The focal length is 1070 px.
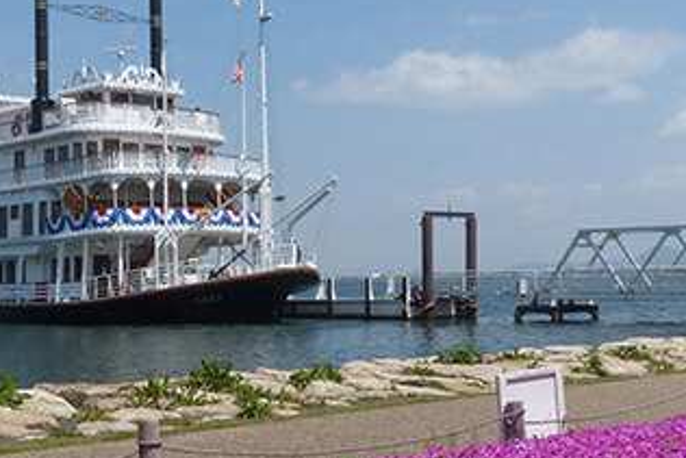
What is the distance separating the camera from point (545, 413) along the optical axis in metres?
10.3

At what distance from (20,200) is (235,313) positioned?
11.6m

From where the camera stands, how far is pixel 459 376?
19568 mm

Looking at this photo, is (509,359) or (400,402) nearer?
(400,402)

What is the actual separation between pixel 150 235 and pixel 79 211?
3.34 metres

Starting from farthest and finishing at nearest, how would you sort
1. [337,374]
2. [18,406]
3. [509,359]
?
[509,359], [337,374], [18,406]

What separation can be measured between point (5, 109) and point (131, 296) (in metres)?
15.6

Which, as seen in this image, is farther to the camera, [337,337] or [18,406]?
[337,337]

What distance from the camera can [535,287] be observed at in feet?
195

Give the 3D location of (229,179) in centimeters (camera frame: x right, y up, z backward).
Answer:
(-496, 216, -4634)

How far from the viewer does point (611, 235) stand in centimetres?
5744

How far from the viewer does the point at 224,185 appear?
47729 mm

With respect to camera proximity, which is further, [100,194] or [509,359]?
[100,194]

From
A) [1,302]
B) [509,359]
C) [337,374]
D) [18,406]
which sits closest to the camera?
[18,406]

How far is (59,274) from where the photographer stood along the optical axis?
46.5 metres

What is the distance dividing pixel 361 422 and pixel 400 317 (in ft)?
136

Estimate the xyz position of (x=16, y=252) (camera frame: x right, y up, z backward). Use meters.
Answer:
(-15.42, -1.09, -49.10)

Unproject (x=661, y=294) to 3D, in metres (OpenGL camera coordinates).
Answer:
(13.72, -2.93, -49.46)

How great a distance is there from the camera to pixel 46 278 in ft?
158

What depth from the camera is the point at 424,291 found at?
54.7 m

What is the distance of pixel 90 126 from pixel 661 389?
31696 mm

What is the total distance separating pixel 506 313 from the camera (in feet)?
237

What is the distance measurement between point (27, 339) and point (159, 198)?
9.49 metres
